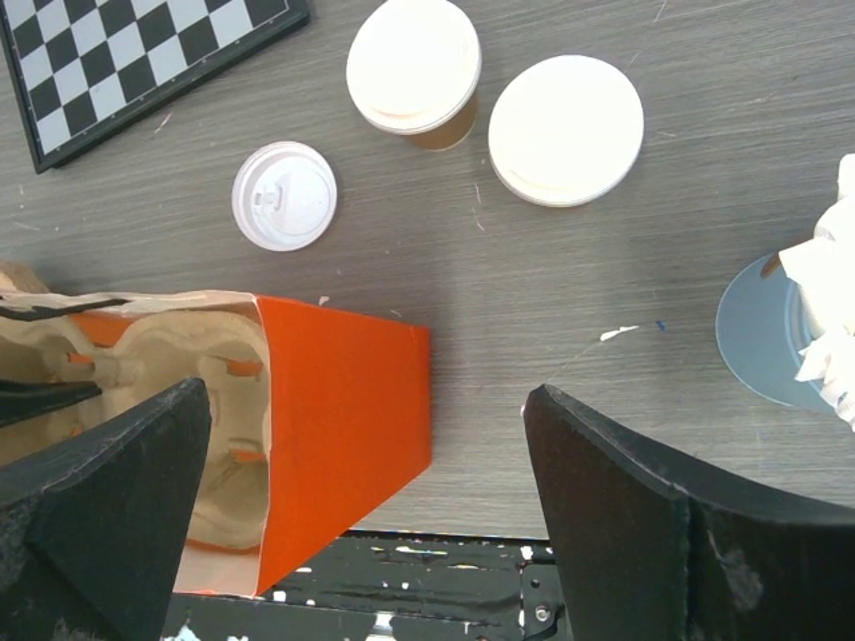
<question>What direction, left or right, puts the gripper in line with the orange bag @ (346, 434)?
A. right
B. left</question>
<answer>B</answer>
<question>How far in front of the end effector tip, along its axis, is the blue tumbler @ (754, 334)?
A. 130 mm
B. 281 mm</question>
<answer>A</answer>
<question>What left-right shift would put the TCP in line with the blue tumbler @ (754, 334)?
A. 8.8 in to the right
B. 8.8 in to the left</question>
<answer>A</answer>
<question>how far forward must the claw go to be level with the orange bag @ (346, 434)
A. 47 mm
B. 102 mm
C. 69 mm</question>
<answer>C</answer>
